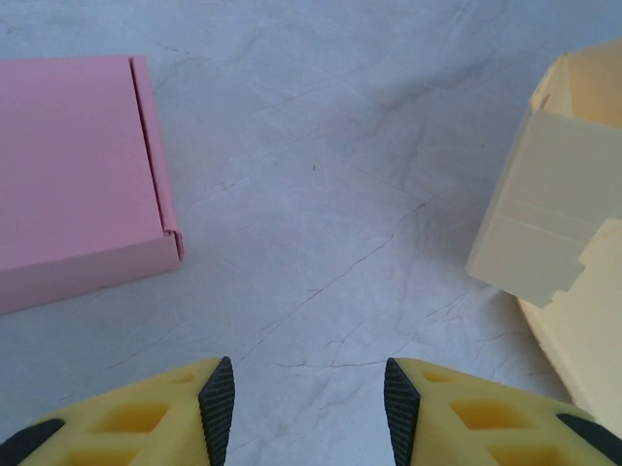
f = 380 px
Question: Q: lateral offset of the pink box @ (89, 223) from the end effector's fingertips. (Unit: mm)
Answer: left: 88

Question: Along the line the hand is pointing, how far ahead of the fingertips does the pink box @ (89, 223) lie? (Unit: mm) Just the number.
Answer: 72

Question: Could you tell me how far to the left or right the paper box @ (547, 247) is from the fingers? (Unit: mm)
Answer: right: 107

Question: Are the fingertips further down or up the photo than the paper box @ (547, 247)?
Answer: down

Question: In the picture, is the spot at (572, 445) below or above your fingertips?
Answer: below

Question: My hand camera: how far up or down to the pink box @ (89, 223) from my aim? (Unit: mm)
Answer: up: 9

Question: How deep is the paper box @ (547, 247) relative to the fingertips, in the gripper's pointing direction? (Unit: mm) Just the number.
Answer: 80

